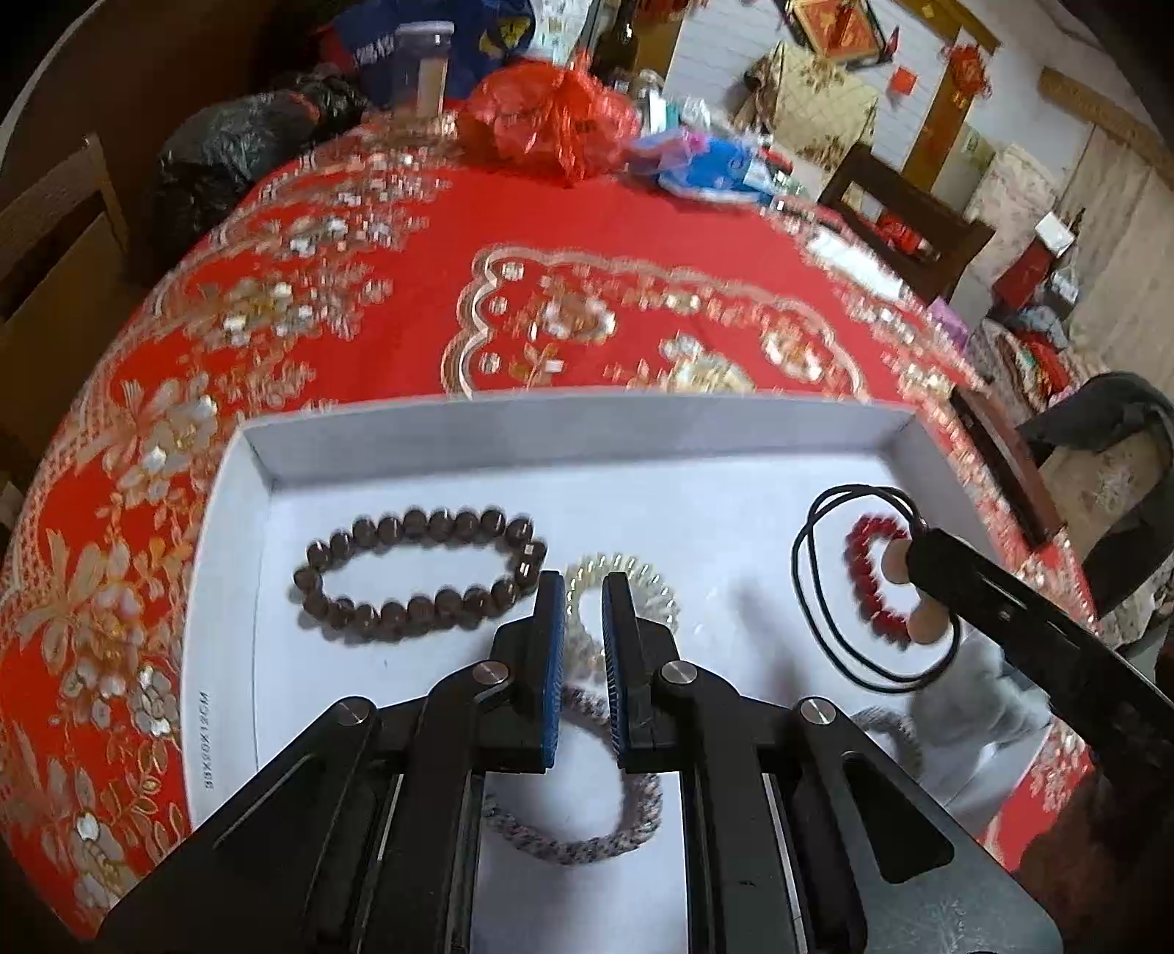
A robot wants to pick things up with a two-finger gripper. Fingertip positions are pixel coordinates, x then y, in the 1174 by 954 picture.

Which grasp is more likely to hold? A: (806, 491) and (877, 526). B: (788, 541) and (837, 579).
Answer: A

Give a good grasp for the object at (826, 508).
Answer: [[815, 487], [863, 531]]

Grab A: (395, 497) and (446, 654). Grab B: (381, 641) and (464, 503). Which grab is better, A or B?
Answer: A

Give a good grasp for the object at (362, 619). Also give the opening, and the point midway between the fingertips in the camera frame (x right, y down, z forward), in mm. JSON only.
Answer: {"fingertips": [[414, 490], [430, 659]], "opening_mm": 63, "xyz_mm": [-54, 29, 143]}

